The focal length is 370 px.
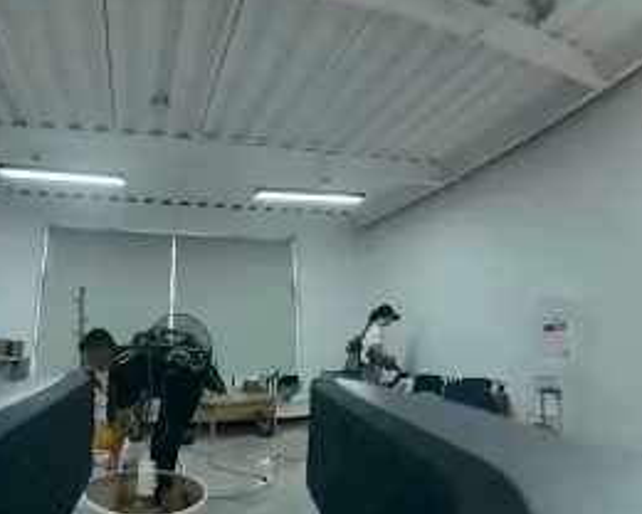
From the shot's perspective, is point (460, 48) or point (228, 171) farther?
point (228, 171)

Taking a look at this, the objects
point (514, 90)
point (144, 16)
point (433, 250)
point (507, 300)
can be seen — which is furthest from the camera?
point (433, 250)

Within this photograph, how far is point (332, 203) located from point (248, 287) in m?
1.61

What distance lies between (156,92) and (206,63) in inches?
19.01

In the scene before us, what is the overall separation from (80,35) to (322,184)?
3091 mm

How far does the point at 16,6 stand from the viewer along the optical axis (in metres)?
1.21

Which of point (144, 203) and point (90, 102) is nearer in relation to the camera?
point (90, 102)

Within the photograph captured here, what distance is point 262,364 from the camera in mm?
4849

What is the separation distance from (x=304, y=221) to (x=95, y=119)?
339.2 centimetres

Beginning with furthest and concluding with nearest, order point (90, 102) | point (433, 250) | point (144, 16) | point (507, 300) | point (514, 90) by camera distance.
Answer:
1. point (433, 250)
2. point (507, 300)
3. point (514, 90)
4. point (90, 102)
5. point (144, 16)

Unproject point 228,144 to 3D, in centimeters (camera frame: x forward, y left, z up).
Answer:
(300.0, 76.0, 95.4)

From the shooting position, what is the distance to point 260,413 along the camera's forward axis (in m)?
4.26

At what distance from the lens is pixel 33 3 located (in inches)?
48.70

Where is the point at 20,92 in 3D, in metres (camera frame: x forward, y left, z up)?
(1.879, 2.063, 1.137)

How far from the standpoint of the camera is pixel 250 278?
499.2cm

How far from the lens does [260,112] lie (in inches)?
106.35

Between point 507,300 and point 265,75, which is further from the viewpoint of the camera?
point 507,300

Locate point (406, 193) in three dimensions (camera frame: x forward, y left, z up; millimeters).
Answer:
(4580, -1037, 734)

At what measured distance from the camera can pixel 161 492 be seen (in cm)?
180.1

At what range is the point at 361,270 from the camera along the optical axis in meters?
5.60

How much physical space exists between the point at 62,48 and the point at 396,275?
4389 mm

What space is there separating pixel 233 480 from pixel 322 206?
11.570ft

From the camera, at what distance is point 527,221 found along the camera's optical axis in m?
3.36
